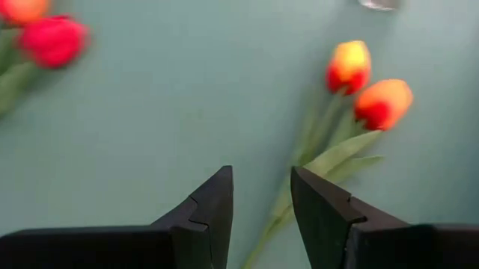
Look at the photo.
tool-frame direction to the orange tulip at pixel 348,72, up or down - up
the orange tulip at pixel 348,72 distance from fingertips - 131mm
